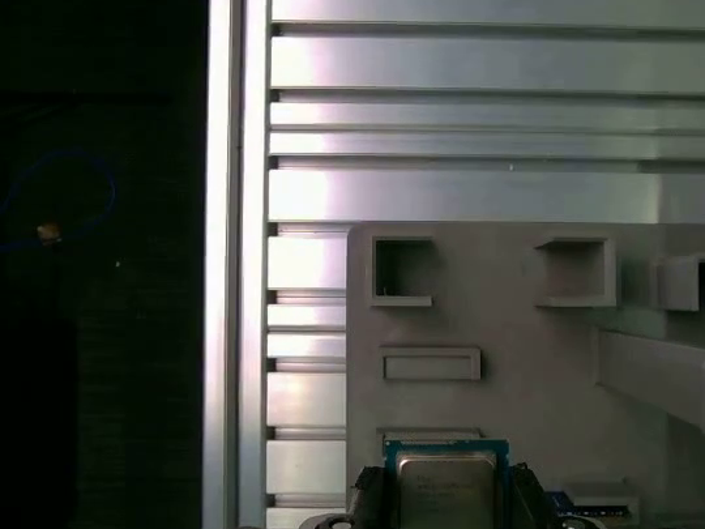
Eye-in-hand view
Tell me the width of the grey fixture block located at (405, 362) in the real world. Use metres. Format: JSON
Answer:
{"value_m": 0.019}
